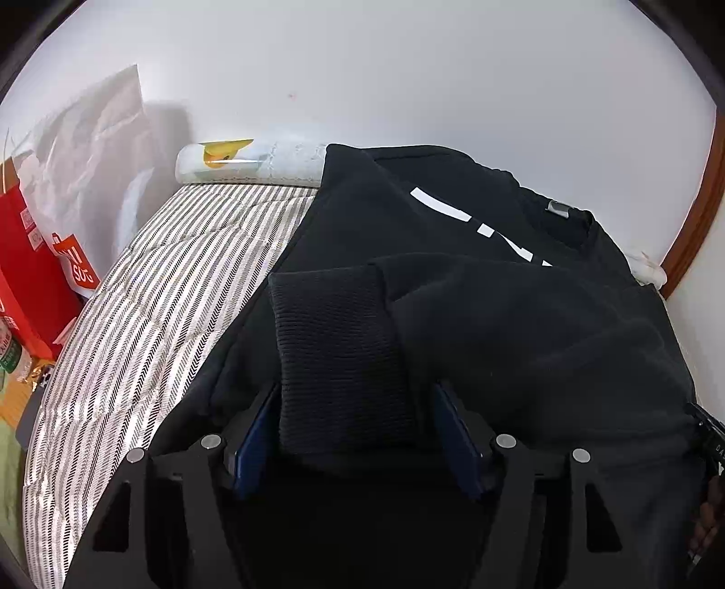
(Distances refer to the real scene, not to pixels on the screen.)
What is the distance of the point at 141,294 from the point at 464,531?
22.5cm

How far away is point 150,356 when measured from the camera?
120mm

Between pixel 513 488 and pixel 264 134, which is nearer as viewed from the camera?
pixel 513 488

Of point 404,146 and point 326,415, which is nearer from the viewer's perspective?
point 326,415

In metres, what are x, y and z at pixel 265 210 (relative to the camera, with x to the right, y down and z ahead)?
(-0.083, -0.090, 0.224)

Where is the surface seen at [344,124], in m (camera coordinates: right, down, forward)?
(-0.018, -0.210, 0.260)

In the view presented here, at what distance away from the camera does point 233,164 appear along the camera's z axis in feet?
0.761

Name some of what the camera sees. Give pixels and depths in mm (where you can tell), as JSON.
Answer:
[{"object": "rolled white patterned sheet", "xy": [253, 162], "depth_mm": 235}, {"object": "ribbed cuff", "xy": [338, 362], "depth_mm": 104}, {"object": "red bag", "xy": [27, 272]}]

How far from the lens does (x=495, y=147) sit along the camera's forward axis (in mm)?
269

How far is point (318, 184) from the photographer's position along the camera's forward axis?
25.5 cm

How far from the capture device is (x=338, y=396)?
3.96 inches

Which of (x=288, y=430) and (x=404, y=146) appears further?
(x=404, y=146)

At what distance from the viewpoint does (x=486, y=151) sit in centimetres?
27.5

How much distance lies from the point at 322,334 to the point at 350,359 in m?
0.014

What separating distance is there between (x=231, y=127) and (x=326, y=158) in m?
0.146

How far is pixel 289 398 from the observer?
0.318 ft

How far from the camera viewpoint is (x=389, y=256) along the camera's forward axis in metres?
0.162

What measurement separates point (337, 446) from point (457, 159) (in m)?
0.289
